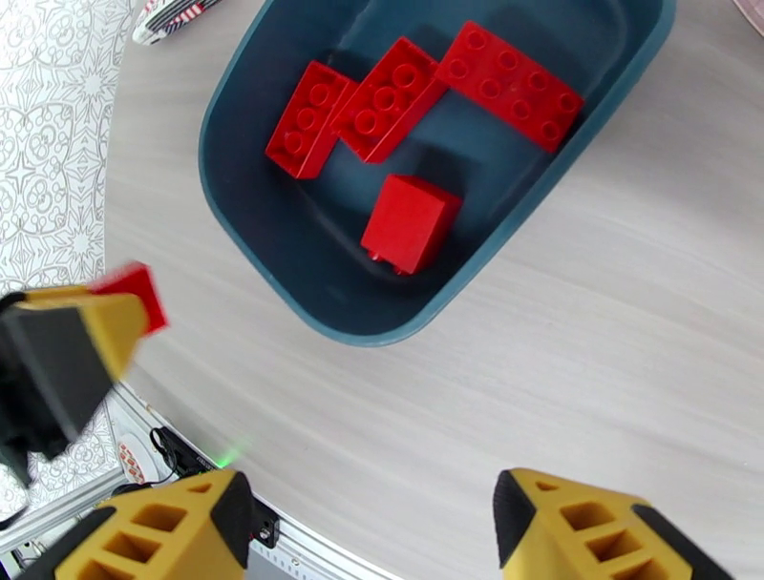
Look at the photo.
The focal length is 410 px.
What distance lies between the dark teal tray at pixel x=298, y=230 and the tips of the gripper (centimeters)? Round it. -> 18
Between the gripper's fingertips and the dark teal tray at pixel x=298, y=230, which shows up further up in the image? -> the dark teal tray at pixel x=298, y=230
